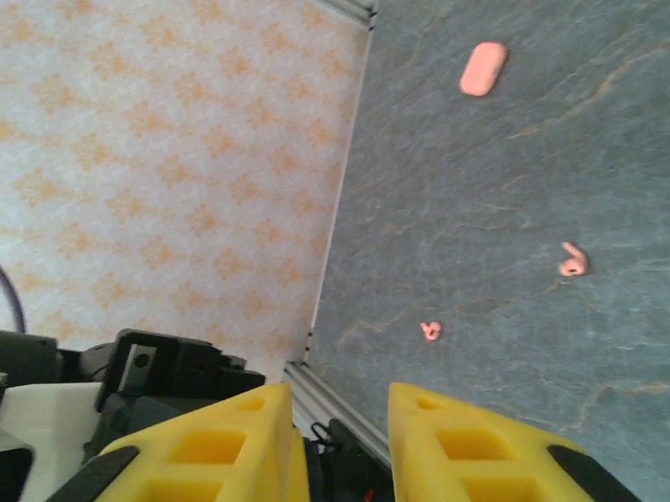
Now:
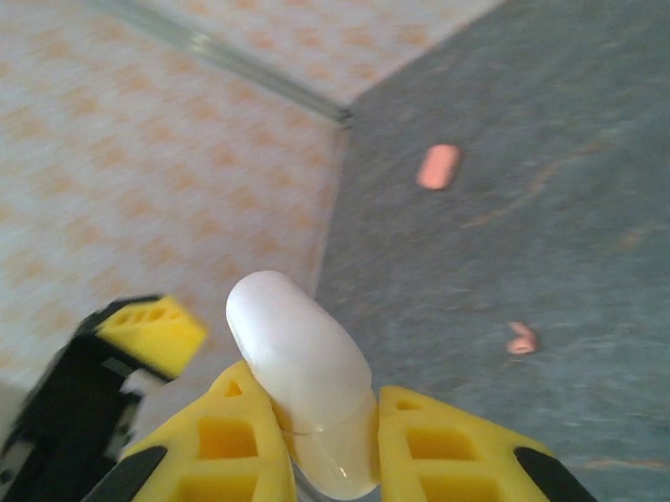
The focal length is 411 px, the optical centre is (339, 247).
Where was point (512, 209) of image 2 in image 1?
[570, 117]
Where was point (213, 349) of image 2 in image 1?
[236, 269]
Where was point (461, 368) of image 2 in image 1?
[499, 290]
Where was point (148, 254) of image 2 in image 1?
[164, 172]
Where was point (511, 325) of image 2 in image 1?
[560, 246]
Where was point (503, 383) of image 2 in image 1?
[546, 305]
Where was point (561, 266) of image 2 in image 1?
[627, 180]
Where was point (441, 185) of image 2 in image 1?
[484, 91]
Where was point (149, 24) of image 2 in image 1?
out of view
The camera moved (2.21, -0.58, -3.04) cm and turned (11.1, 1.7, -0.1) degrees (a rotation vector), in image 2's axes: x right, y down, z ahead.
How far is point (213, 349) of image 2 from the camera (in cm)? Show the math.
In image 1: (236, 269)
Lens distortion: small
With the camera's turn undone = (236, 269) rotated by (-11.1, -1.7, 0.1) degrees = (219, 351)
Shift in x = 219 − 213 = 6 px, too small to triangulate
Estimated depth ≈ 77.3 cm
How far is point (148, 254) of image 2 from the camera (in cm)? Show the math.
In image 1: (164, 172)
Lens distortion: small
With the camera's turn undone = (164, 172) rotated by (-11.1, -1.7, 0.1) degrees = (152, 252)
Shift in x = 152 − 148 = 4 px, too small to triangulate
Estimated depth ≈ 72.4 cm
